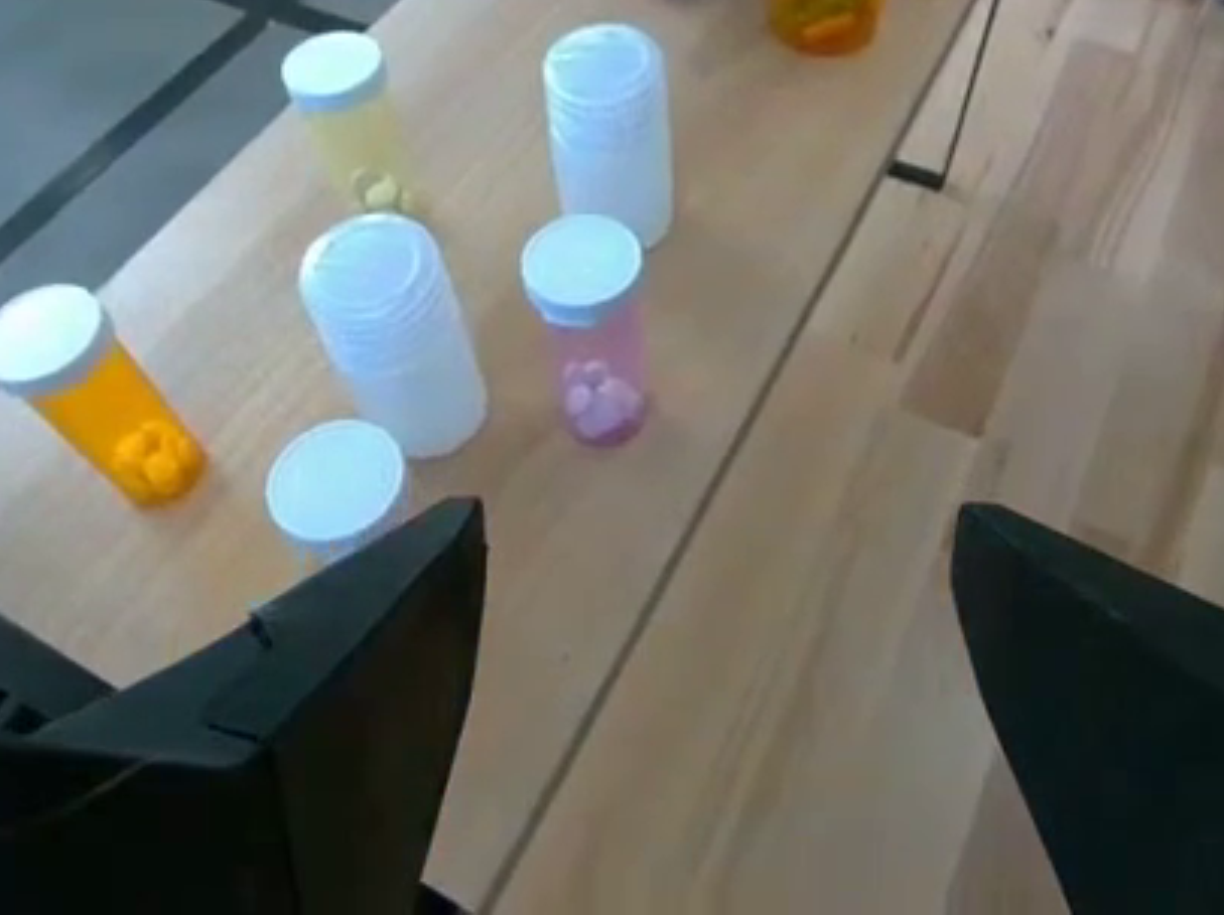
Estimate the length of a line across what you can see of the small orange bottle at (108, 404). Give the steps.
True size ≈ 6.4 cm
Edges: (6, 301), (189, 485)
Size in the image = √((189 - 6)² + (485 - 301)²) = 260 px
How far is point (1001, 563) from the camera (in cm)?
9.4
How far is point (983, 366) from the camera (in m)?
0.439
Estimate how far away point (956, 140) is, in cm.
52.1
